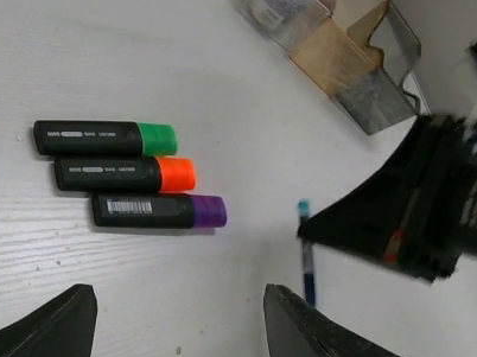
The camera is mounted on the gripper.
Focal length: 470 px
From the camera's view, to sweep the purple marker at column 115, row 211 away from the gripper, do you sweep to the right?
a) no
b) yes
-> a)
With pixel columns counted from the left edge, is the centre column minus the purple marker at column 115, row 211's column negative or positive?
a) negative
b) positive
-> b)
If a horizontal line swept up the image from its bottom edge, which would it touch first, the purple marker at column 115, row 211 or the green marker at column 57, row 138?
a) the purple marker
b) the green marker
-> a)
